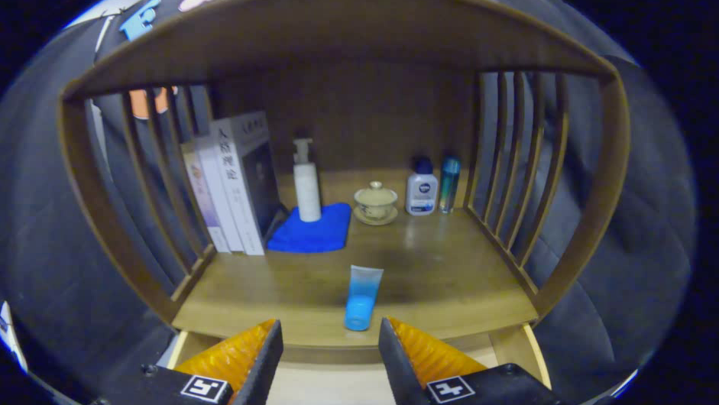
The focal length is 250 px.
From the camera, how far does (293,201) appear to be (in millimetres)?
535

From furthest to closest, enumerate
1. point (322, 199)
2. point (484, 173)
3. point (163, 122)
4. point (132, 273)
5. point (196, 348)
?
point (322, 199)
point (484, 173)
point (163, 122)
point (196, 348)
point (132, 273)

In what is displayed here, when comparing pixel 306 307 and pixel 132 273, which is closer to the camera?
pixel 132 273

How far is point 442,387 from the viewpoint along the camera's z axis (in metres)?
0.056

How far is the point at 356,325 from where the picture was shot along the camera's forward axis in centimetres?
25.3

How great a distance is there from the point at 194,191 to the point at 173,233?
0.092 metres

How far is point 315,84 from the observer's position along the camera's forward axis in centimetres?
41.0

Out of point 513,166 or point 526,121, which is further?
point 513,166

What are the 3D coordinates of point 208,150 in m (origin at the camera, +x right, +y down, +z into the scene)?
(-0.219, -0.094, 0.308)

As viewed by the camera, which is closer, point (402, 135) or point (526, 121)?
point (526, 121)

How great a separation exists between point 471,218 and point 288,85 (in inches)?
19.31

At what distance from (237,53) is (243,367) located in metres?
0.364

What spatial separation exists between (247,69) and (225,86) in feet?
0.297

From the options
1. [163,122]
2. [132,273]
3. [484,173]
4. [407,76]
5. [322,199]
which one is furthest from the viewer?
[322,199]

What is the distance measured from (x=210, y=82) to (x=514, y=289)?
67.3 cm

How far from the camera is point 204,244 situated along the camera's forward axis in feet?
1.245

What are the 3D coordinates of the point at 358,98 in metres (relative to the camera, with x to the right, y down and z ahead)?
(0.003, -0.228, 0.429)

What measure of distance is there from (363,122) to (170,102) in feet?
1.152

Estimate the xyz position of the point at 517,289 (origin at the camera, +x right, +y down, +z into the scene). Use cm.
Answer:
(24.9, 14.2, 29.7)

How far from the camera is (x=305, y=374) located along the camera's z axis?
28.3 centimetres

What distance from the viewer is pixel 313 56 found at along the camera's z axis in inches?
12.75

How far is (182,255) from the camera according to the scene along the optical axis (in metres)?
0.303

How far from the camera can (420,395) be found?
5.7cm
